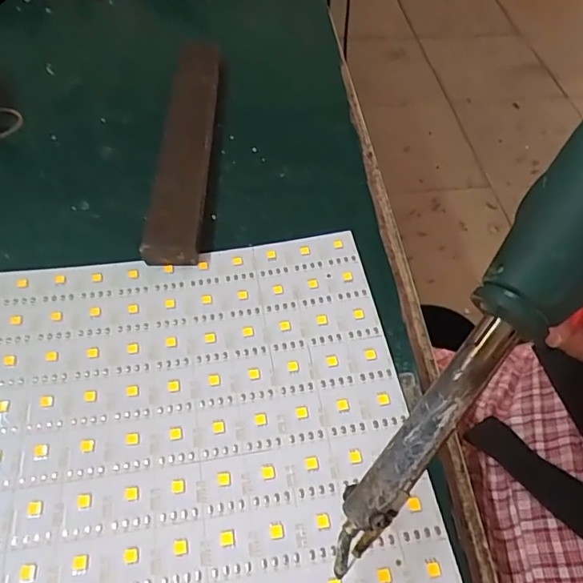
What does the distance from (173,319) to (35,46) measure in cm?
27.0

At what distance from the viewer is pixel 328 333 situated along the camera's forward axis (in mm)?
263

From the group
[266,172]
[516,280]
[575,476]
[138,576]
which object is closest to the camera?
[516,280]

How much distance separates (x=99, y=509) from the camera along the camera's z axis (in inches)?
8.41

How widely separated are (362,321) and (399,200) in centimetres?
118.9

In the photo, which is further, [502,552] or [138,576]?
[502,552]

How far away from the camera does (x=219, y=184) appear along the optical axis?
0.33 meters

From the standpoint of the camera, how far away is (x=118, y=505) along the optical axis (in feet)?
0.70

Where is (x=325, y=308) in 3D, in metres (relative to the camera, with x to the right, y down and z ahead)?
(0.018, 0.009, 0.271)

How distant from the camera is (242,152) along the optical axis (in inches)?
13.58

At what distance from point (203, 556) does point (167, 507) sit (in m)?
0.03

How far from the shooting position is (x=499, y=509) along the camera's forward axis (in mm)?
284

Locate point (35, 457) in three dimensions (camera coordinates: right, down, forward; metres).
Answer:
(-0.111, 0.072, 0.224)

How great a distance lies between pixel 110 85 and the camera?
39.1 centimetres

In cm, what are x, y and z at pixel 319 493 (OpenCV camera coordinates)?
(1.2, 8.6, 21.9)

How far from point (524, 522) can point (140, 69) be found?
1.335 feet

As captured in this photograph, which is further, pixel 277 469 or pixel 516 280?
pixel 277 469

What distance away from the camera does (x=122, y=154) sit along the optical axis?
0.34 m

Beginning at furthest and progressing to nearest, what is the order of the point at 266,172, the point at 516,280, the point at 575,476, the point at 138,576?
the point at 266,172 → the point at 575,476 → the point at 138,576 → the point at 516,280

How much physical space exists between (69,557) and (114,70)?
13.56 inches

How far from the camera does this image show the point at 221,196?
12.61 inches

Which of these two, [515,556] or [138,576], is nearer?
[138,576]

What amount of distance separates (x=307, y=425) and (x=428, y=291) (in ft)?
3.65
